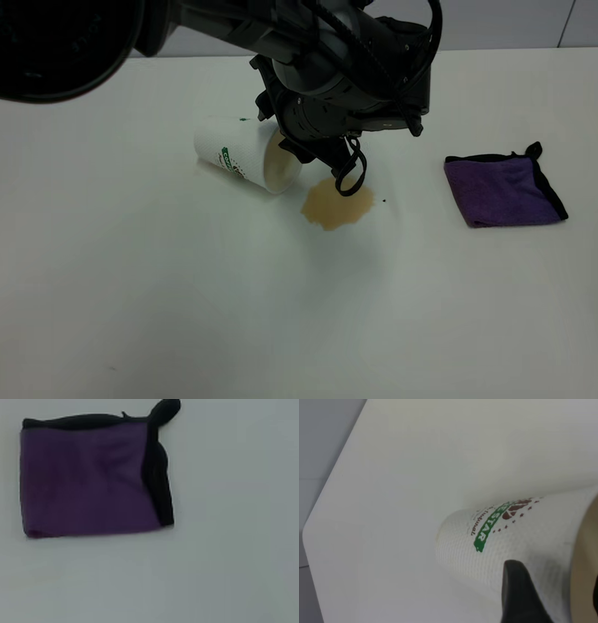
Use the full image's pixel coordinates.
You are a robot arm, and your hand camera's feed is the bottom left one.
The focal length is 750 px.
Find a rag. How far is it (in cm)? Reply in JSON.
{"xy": [93, 477], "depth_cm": 57.5}
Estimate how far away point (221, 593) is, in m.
0.526
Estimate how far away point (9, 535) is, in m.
0.558
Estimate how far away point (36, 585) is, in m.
0.534
